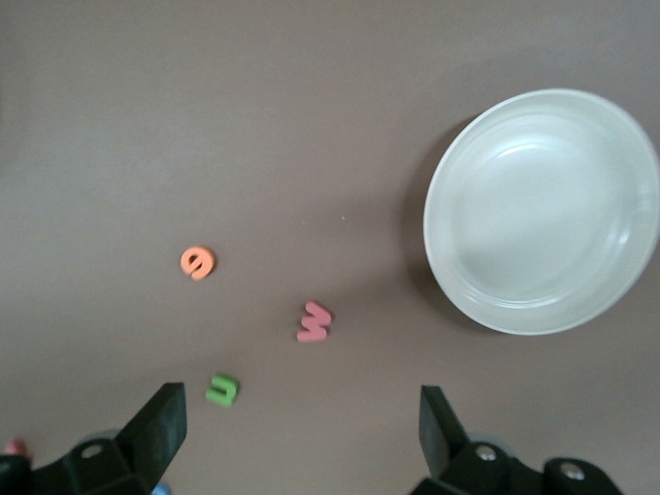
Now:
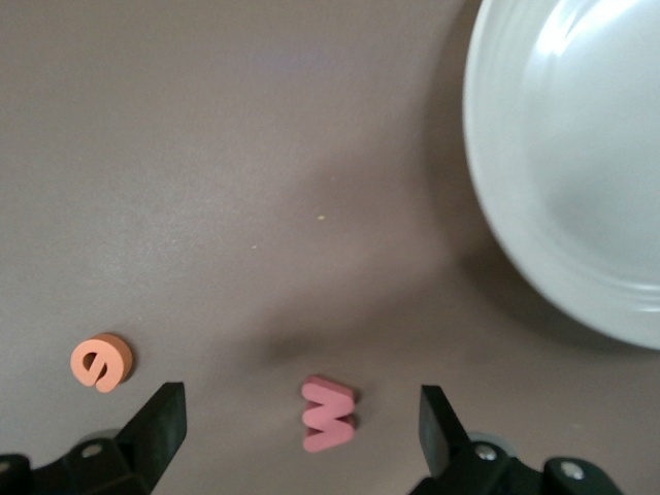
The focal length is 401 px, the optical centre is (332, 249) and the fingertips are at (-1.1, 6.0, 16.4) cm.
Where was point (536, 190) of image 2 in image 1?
[454, 245]
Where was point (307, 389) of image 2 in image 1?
[308, 305]
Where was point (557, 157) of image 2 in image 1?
[469, 230]
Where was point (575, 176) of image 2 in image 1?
[476, 242]
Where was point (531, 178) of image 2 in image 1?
[453, 237]
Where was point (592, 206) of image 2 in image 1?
[482, 258]
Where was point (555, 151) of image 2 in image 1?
[468, 227]
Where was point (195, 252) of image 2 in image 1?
[266, 217]
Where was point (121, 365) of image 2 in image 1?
[209, 267]
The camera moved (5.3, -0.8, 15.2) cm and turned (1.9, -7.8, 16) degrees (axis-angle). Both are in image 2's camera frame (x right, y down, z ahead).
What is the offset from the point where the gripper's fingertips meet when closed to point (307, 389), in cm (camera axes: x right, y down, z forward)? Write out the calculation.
In image 1: (308, 305)
Lens distortion: small
Corrected for the turn = (308, 305) rotated by (-1.9, 7.8, -16) degrees = (380, 316)
Shift in x = 380 - 307 = 73 px
Pixels from centre = 380 - 332 = 48 px
Depth = (focal length * move right - pixels from centre * move ahead) / shift = (401 * 5.3 - 48 * 15.2) / 73 = (2125.3 - 729.6) / 73 = 1395.7 / 73 = 19.1 cm
Right of the camera = (x - centre x) * depth / focal length = (307 - 332) * 19.1 / 401 = -1.2 cm
Down from the camera = (y - centre y) * depth / focal length = (389 - 249) * 19.1 / 401 = 6.7 cm
Offset = (right, down, depth) - fingertips = (-1.2, 6.7, 19.1) - (-1.1, 6.0, 16.4) = (-0.1, 0.7, 2.7) cm
Would closing now pinch that exact spot? no
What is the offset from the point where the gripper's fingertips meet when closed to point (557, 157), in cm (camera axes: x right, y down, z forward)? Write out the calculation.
In image 1: (469, 230)
Lens distortion: small, but the point shifts too little to triangulate reliably
Estimated depth ~ 16.6 cm
Right of the camera = (x - centre x) * depth / focal length = (557 - 332) * 16.6 / 401 = 9.3 cm
Down from the camera = (y - centre y) * depth / focal length = (157 - 249) * 16.6 / 401 = -3.8 cm
Offset = (right, down, depth) - fingertips = (9.3, -3.8, 16.6) - (-1.1, 6.0, 16.4) = (10.4, -9.8, 0.2) cm
Would closing now pinch that exact spot? no
